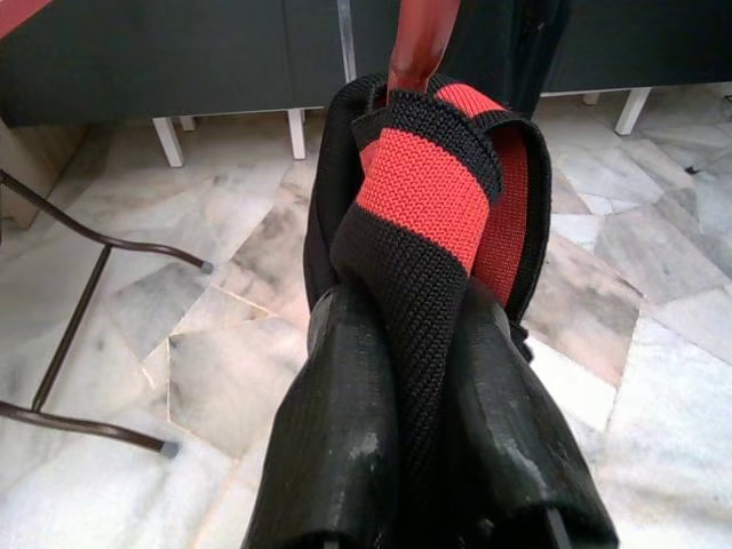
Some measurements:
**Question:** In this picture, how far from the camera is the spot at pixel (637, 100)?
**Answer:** About 1442 millimeters.

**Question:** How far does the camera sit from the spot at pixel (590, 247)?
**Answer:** 1154 millimeters, roughly.

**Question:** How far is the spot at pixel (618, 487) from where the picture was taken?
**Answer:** About 764 millimeters.

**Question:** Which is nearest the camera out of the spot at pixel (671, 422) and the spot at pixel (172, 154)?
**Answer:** The spot at pixel (671, 422).

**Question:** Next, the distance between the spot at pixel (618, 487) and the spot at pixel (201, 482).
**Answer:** I get 685 millimeters.

